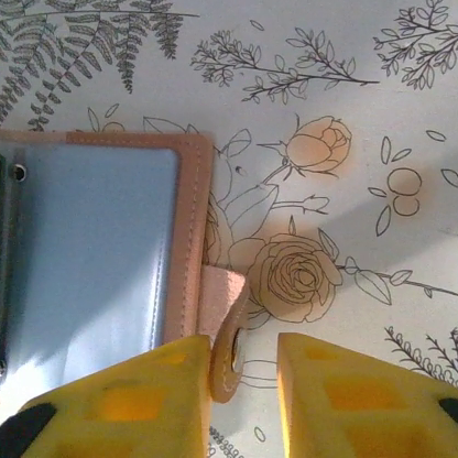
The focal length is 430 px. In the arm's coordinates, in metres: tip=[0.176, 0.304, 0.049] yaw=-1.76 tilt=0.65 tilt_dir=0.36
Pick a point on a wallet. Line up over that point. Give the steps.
Wallet: at (44, 251)
Where the gripper would land: (289, 325)
Error right in the picture ~ -0.081 m
Error up in the picture ~ 0.022 m
Picture right, in the arm's axes = (cos(yaw), sin(yaw)) = (cos(-1.76), sin(-1.76)) = (-0.188, -0.982)
Picture up, in the arm's axes = (-sin(yaw), cos(yaw)) = (0.982, -0.188)
Move = error right * picture right + error up * picture up = -0.081 * (-0.188, -0.982) + 0.022 * (0.982, -0.188) = (0.037, 0.075) m
Goal = tip + move = (0.176, 0.304) + (0.037, 0.075) = (0.213, 0.379) m
Length of the move = sqrt(0.037**2 + 0.075**2) = 0.084 m
Lined up already (within 0.02 m)? 0.084 >= 0.02, so no
